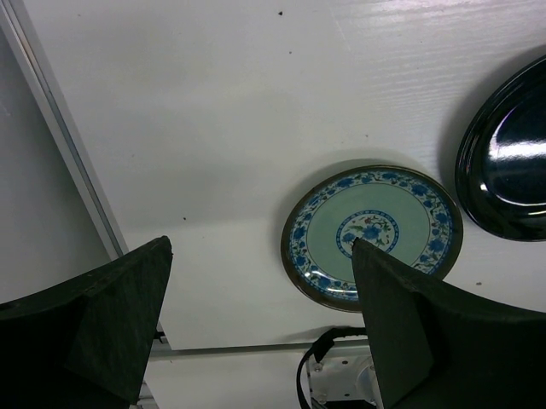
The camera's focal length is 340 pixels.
Prompt: Judging by the camera view, is the teal plate located at (389, 206) farther away than 0.1 meters from the gripper's fingertips, straight-line? True or false?
Response: true

Prompt: Can you tell if the black plate located at (501, 158) is to the right of your hand? True or false?
Response: true

Prompt: Would the gripper's fingertips be past the black plate located at (501, 158) after a 0.05 meters push forward? True or false?
Response: false

